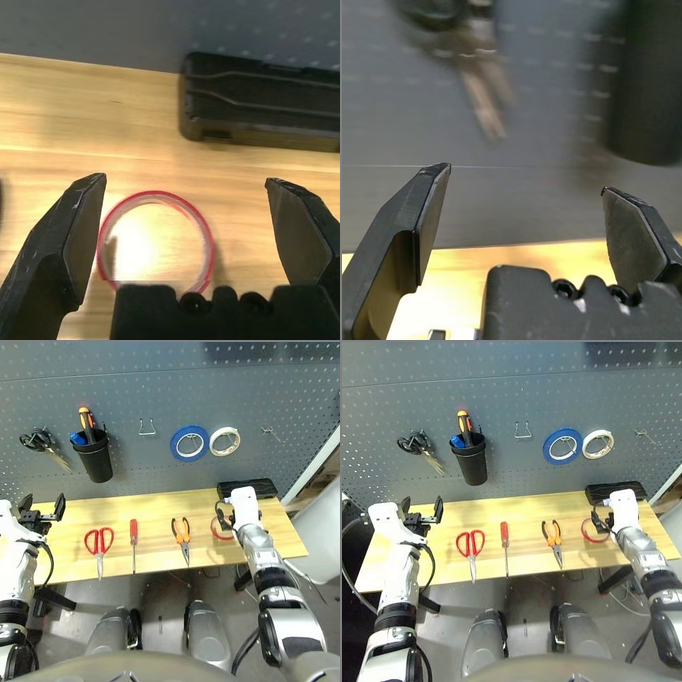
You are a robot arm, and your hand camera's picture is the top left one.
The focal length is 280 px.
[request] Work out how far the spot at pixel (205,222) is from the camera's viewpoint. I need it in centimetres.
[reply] I'd estimate 22.8 centimetres.
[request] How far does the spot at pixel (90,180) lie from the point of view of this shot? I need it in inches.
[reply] Depth: 4.4 inches.
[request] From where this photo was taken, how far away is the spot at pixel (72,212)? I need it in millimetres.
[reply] Estimated at 90 millimetres.
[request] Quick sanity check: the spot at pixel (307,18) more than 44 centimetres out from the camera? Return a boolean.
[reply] False
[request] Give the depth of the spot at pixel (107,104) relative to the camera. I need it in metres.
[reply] That's 0.263 metres.
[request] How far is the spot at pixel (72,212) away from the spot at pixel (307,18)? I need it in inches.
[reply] My estimate is 9.9 inches.
